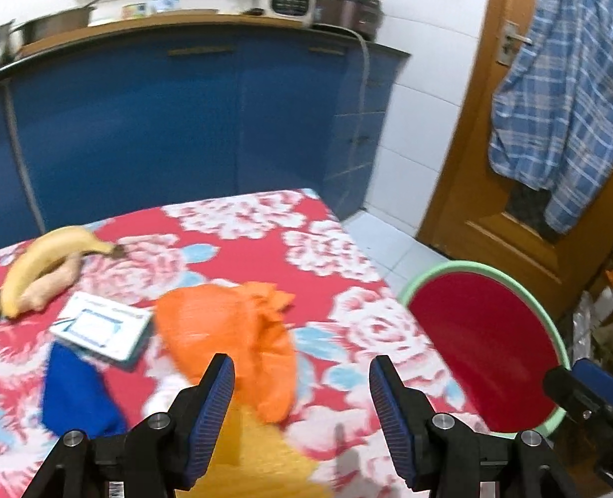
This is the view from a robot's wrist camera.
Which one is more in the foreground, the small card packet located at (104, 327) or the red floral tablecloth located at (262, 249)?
the small card packet

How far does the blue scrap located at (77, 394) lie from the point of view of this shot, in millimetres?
roughly 147 mm

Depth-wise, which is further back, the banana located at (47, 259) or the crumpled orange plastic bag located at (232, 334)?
the banana

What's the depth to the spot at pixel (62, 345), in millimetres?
roughly 167 mm

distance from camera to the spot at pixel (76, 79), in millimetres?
roughly 331 mm

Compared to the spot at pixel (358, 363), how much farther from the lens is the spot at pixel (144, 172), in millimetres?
roughly 301 mm

